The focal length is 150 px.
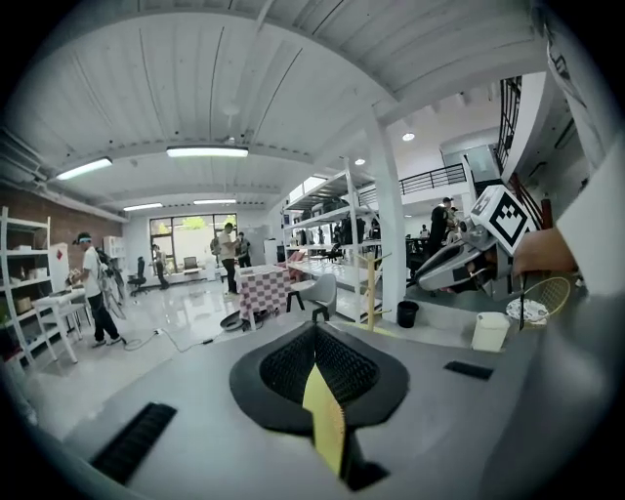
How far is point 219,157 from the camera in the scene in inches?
91.17

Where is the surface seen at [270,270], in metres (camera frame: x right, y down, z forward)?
(-0.590, 0.294, 1.958)

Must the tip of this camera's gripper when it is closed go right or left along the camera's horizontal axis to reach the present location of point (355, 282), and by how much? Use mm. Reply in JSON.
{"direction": "right", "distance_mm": 464}

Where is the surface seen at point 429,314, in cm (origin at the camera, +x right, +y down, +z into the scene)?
(138.2, 79.2, 139.9)

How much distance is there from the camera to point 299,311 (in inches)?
55.15

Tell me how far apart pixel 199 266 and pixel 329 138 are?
221.41 inches

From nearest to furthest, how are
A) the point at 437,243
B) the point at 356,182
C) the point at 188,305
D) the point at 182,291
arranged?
1. the point at 437,243
2. the point at 356,182
3. the point at 188,305
4. the point at 182,291

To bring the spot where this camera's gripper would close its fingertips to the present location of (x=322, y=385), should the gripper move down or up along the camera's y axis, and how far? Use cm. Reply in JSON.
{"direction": "down", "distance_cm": 35.1}

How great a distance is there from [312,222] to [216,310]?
2410 mm

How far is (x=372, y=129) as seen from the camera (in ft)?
5.135

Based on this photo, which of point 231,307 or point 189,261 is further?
point 189,261

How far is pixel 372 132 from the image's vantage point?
157.5 cm

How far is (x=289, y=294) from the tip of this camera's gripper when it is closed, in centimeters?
136.3

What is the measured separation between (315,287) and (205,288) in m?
4.078

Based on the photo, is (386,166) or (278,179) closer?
(386,166)

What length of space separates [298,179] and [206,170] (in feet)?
7.194

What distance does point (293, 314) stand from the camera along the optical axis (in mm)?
1305

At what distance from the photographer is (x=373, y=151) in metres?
1.632

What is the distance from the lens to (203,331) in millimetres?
1633

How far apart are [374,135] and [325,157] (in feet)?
3.621

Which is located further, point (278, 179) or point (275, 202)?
point (275, 202)

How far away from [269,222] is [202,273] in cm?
318.4

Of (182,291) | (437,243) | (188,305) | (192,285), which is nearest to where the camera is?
(437,243)

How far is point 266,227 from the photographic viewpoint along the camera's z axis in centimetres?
561.3

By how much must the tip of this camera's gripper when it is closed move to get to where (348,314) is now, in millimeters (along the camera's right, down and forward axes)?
(443, 805, 1669)

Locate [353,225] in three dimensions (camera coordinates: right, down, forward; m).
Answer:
(0.425, -0.251, 1.526)

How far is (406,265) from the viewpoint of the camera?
1.768 m
